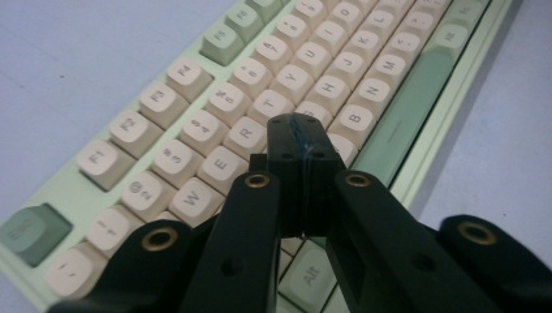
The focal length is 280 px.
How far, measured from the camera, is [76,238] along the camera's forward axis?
11.7 cm

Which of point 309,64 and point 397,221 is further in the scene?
point 309,64

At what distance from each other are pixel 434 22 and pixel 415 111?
63 mm

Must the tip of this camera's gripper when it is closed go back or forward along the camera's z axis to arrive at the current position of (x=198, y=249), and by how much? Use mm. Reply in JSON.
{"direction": "back", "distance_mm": 43}

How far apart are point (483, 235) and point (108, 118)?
0.199 metres

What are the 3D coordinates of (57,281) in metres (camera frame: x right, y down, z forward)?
(-0.080, 0.046, 0.103)

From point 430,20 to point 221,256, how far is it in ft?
0.552

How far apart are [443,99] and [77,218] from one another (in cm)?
17.9

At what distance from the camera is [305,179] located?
0.082 meters

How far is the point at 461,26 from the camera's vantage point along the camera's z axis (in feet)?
0.498

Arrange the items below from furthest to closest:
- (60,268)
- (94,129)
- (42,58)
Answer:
(42,58) > (94,129) > (60,268)

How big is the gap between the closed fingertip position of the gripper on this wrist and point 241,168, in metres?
0.028

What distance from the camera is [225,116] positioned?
13.4 centimetres

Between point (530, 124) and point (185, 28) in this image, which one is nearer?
point (530, 124)

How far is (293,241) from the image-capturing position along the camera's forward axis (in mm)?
111

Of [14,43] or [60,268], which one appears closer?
[60,268]

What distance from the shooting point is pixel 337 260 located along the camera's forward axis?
76 millimetres

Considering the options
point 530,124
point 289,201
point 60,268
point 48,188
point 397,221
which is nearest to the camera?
point 397,221

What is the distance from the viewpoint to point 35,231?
11.0 centimetres

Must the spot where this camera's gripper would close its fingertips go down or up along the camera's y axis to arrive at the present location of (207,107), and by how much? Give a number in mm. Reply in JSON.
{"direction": "up", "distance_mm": 19}

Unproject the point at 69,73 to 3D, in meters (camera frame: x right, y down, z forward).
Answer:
(-0.149, -0.060, 0.203)

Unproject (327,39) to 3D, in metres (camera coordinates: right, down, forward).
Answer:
(0.028, -0.063, 0.152)

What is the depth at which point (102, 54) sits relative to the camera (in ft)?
0.687

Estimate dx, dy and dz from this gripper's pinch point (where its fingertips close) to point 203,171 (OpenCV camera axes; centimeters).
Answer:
(-3.6, 1.1, 1.5)

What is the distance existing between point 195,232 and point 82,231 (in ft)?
0.269

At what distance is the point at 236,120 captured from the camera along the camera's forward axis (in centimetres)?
13.6
